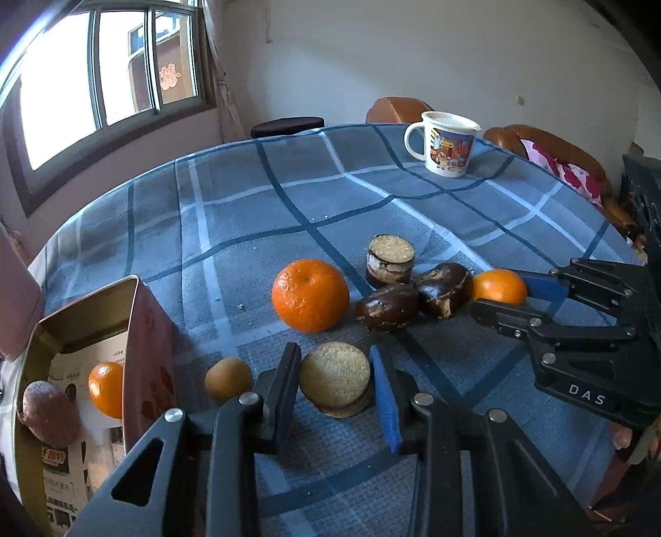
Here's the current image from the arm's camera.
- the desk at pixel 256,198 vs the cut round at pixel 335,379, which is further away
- the desk
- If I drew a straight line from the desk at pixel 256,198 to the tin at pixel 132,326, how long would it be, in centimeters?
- ~22.4 centimeters
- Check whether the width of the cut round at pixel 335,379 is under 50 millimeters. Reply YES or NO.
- YES
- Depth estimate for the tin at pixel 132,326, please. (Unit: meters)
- ~0.106 meters
